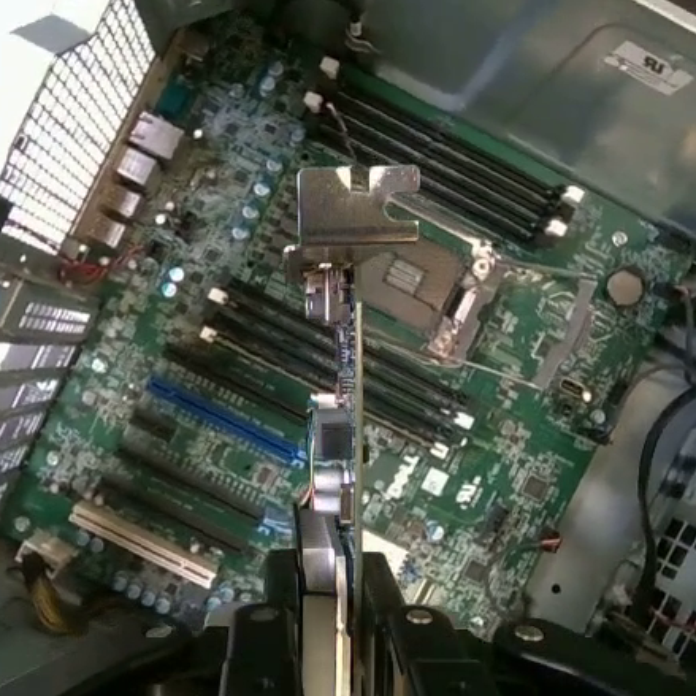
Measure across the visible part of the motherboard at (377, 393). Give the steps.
Actual size ≈ 28.6 cm
Edges: (109, 272), (575, 484)
Size in pixels = √((575 − 109)² + (484 − 272)²) = 512 px
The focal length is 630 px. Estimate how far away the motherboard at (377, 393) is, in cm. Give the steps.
Distance = focal length × actual size ÷ size in pixels = 630 × 28.6 ÷ 512 = 35.2 cm
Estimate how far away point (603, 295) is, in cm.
34.5
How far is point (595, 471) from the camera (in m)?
0.35
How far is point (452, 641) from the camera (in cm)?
9.8
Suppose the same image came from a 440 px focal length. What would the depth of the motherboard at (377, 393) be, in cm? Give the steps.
Distance = focal length × actual size ÷ size in pixels = 440 × 28.6 ÷ 512 = 24.6 cm
